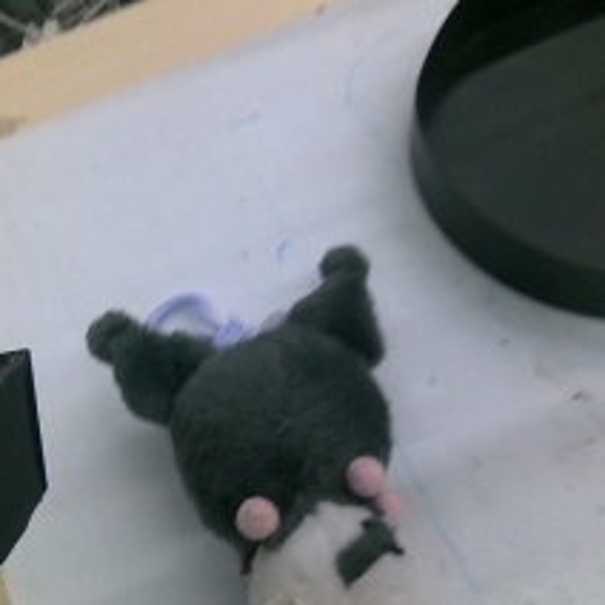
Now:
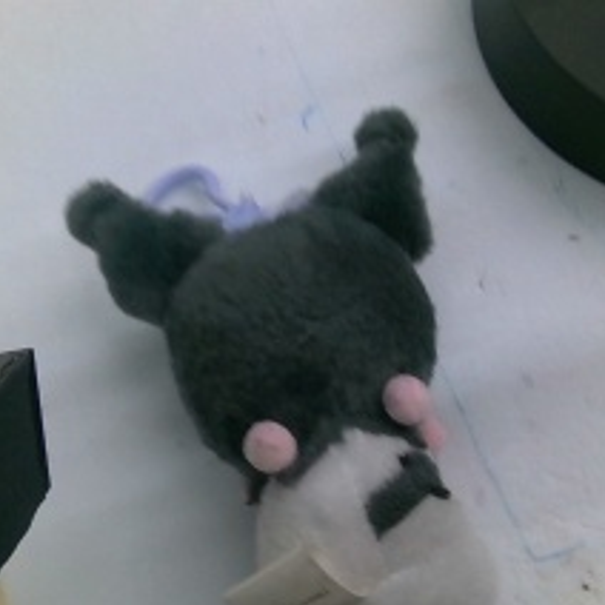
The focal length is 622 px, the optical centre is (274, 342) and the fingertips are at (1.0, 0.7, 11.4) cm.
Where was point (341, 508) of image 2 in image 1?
[316, 564]
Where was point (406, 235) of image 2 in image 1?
[363, 345]
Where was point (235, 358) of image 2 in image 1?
[227, 448]
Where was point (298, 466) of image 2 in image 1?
[280, 533]
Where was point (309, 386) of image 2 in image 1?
[287, 468]
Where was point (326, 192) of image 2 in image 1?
[297, 313]
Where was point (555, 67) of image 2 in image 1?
[474, 210]
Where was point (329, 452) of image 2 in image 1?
[305, 521]
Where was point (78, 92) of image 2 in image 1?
[92, 237]
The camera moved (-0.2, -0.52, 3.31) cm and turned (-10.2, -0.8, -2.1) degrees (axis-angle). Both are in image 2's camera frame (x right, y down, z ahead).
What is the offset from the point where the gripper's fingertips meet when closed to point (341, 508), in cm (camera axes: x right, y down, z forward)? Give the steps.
Match in image 1: (316, 564)
Lens distortion: small
Corrected for the turn = (316, 564) rotated by (10.2, 0.8, 2.1) degrees = (317, 447)
Disparity in y = 447 - 508 = -61 px
Pixels from centre = 447 - 342 = 105 px
Depth = (focal length × move down - pixels from centre × move ahead) / disparity = (622 × (-0.52) - 105 × 3.31) / (-61) = (-323.44 - 347.55) / (-61) = -670.99 / (-61) = 11.0 cm
Right of the camera = (x - centre x) × depth / focal length = (341 - 274) × 11.0 / 622 = 1.2 cm
Down from the camera = (y - centre y) × depth / focal length = (508 - 342) × 11.0 / 622 = 2.9 cm
Offset = (right, down, depth) - fingertips = (1.2, 2.9, 11.0) - (1.0, 0.7, 11.4) = (0.2, 2.2, -0.4) cm
Between the fingers? no
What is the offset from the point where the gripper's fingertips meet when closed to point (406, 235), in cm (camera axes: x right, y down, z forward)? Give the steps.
Match in image 1: (363, 345)
Lens distortion: small
Corrected for the turn = (363, 345) rotated by (10.2, 0.8, 2.1) degrees = (375, 237)
Disparity in x = 375 - 406 = -31 px
Pixels from centre = 375 - 274 = 101 px
Depth = (focal length × move right - pixels from centre × move ahead) / disparity = (622 × (-0.2) - 101 × 3.31) / (-31) = (-124.4 - 334.31) / (-31) = -458.71 / (-31) = 14.8 cm
Right of the camera = (x - centre x) × depth / focal length = (406 - 274) × 14.8 / 622 = 3.1 cm
Down from the camera = (y - centre y) × depth / focal length = (235 - 342) × 14.8 / 622 = -2.5 cm
Offset = (right, down, depth) - fingertips = (3.1, -2.5, 14.8) - (1.0, 0.7, 11.4) = (2.1, -3.2, 3.4) cm
Between the fingers? no
